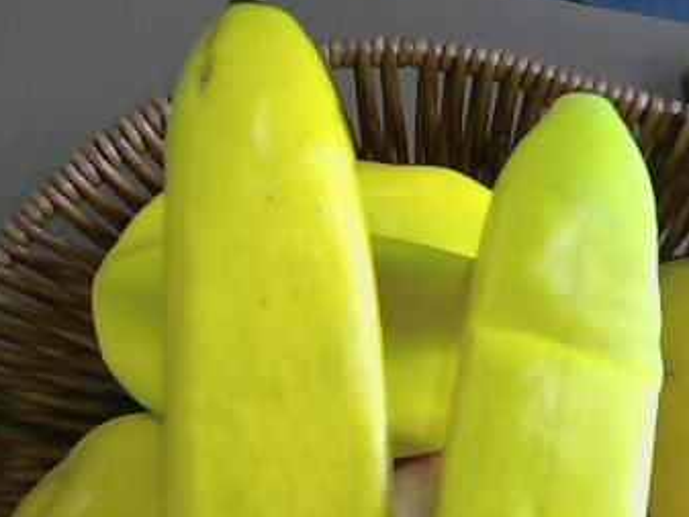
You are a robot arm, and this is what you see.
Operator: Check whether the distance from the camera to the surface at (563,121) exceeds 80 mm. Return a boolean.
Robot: true
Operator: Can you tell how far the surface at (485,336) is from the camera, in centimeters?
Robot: about 15.4 cm
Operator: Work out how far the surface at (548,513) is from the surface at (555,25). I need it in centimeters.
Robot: about 16.7 cm
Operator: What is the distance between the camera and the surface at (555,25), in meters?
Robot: about 0.267 m
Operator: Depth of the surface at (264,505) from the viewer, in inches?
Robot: about 5.8 in
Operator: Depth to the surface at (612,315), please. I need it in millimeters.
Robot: about 152 mm
